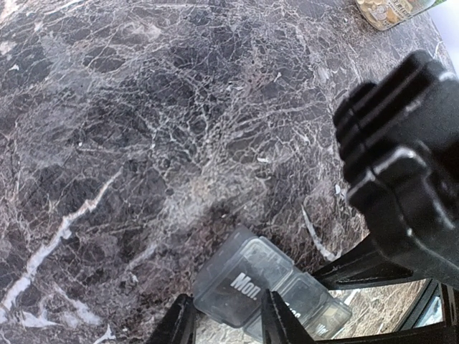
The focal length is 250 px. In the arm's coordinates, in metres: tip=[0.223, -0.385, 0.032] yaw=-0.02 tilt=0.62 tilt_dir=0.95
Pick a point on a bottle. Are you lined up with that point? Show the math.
Bottle: pixel (383, 13)
Going straight down, the gripper lands at: (229, 303)
Error right in the picture ~ 0.157 m
Error up in the picture ~ 0.202 m
Picture right, in the arm's axes = (cos(yaw), sin(yaw)) = (cos(-0.02), sin(-0.02)) = (1.000, -0.020)
Picture up, in the arm's axes = (-sin(yaw), cos(yaw)) = (0.020, 1.000)
Move = error right * picture right + error up * picture up = 0.157 * (1.000, -0.020) + 0.202 * (0.020, 1.000) = (0.161, 0.199) m
New position = tip + move = (0.223, -0.385) + (0.161, 0.199) = (0.384, -0.186) m
Distance to move = sqrt(0.161**2 + 0.199**2) = 0.256 m
Lined up (within 0.02 m)? 0.256 >= 0.02, so no
